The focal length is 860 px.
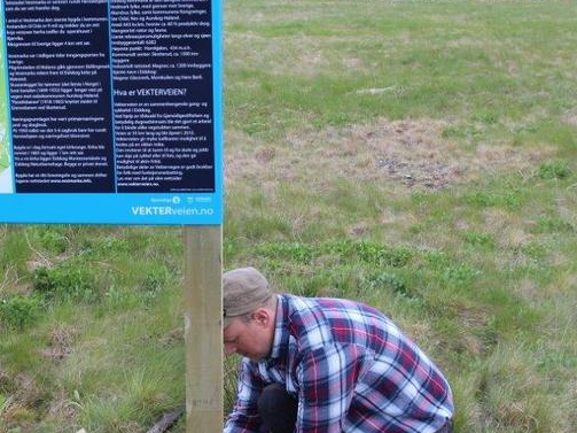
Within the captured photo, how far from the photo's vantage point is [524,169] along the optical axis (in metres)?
11.1

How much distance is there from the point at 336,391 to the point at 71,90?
1475 mm

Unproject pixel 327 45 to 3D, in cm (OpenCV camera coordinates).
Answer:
(106, -471, 2396)

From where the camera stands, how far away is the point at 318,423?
3.28 metres

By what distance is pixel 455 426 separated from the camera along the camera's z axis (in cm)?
427

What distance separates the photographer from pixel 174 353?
16.5 feet

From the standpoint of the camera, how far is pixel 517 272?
6.84 meters

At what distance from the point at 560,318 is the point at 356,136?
7778mm

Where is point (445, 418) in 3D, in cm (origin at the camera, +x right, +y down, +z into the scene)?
(65, 83, 360)

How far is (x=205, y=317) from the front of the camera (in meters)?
3.12

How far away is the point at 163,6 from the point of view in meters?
2.91

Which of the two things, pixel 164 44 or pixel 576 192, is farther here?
pixel 576 192

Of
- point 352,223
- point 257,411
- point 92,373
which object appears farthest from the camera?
point 352,223

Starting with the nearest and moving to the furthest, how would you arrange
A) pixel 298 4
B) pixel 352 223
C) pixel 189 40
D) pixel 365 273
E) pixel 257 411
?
1. pixel 189 40
2. pixel 257 411
3. pixel 365 273
4. pixel 352 223
5. pixel 298 4

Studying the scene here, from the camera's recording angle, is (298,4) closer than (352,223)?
No

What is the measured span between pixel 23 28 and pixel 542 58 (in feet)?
66.7

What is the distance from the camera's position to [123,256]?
269 inches

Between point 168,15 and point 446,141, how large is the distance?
401 inches

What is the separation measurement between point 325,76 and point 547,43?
8.97m

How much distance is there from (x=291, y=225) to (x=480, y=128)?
21.3 feet

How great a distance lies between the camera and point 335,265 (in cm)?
689

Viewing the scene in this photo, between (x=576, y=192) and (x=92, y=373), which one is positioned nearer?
(x=92, y=373)

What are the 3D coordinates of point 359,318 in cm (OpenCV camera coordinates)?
(28, 40, 339)
